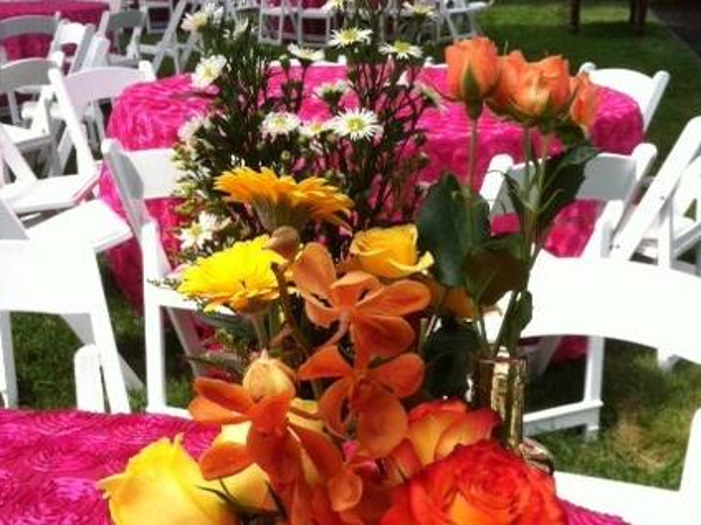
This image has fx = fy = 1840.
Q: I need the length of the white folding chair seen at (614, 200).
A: About 0.70 m
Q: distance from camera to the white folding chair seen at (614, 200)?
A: About 4.79 m
